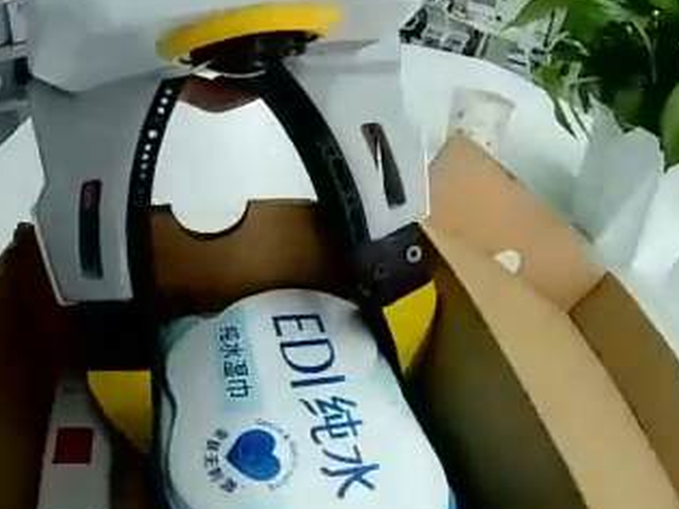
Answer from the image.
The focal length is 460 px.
Prompt: Looking at this photo, what's the depth of the wet wipes pack at [305, 473]? Use a full sentence.
Response: The depth of the wet wipes pack at [305, 473] is 10.6 cm.

Prompt: Looking at this photo, what's the depth of the point at [341, 324]? Use a full sentence.
Response: The depth of the point at [341, 324] is 16.0 cm.

Prompt: Looking at this photo, what's the depth of the point at [266, 26]? Use a full sentence.
Response: The depth of the point at [266, 26] is 5.6 cm.

Prompt: Looking at this photo, what's the depth of the point at [337, 406]? Use a full sentence.
Response: The depth of the point at [337, 406] is 12.7 cm.

Prompt: Looking at this photo, what's the depth of the point at [296, 382]? Use a full sentence.
Response: The depth of the point at [296, 382] is 13.3 cm.

Prompt: Looking at this photo, what's the depth of the point at [341, 1]? Use a full sentence.
Response: The depth of the point at [341, 1] is 5.5 cm.

Prompt: Give me the range from the camera to the point at [11, 63]. Use a full sentence.
Response: From the viewpoint of this photo, the point at [11, 63] is 169.9 cm away.

Prompt: Length of the straight line joining the point at [337, 406] and the point at [341, 1]? Use a full sentence.
Response: The 3D distance between the point at [337, 406] and the point at [341, 1] comes to 10.7 cm.

